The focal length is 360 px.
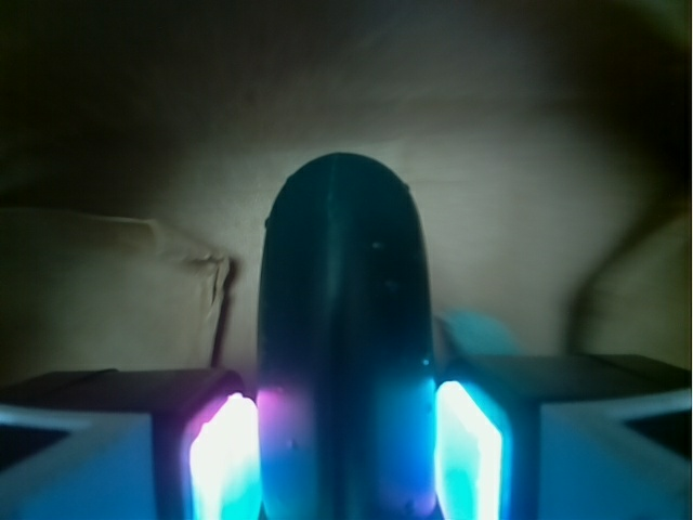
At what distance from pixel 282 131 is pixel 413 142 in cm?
3.9

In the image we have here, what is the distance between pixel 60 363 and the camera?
10.6 centimetres

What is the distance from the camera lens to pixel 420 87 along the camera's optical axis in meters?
0.106

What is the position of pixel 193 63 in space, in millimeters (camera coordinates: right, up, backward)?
(-43, 64, -109)

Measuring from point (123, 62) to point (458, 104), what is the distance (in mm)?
107

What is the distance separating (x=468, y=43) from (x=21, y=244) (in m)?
0.156

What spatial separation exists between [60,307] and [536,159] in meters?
0.152

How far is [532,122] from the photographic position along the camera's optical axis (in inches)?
4.08

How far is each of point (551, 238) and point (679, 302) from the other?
0.050 m

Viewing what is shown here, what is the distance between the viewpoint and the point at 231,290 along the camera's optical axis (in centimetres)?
10.6

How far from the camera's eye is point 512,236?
0.338ft

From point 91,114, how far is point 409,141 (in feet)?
0.332

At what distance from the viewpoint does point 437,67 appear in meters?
0.106

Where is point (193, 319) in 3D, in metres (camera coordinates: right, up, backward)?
(-0.041, -0.016, -0.106)

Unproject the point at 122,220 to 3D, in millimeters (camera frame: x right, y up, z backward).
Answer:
(-63, 14, -107)

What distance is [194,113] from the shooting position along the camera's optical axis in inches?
4.26

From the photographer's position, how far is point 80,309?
107mm

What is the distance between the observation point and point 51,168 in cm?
10.9
